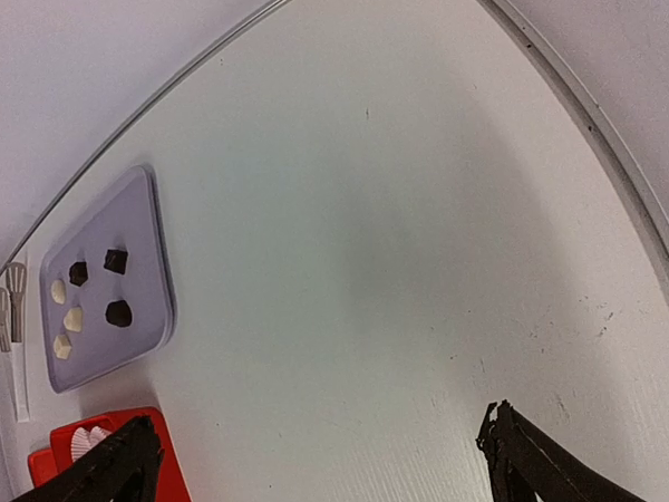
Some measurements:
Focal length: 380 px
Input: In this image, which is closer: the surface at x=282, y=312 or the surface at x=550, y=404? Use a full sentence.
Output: Of the two, the surface at x=282, y=312 and the surface at x=550, y=404, the one nearest the camera is the surface at x=550, y=404.
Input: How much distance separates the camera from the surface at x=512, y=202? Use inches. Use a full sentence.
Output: From the lens, the surface at x=512, y=202 is about 9.4 inches away.
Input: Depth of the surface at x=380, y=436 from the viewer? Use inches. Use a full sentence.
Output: The estimated depth of the surface at x=380, y=436 from the camera is 9.8 inches.
